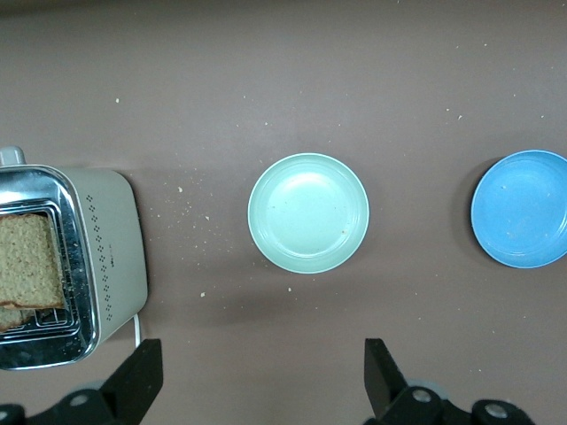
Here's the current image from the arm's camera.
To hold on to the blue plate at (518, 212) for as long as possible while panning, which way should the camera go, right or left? Right
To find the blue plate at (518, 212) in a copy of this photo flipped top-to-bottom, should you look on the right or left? Right
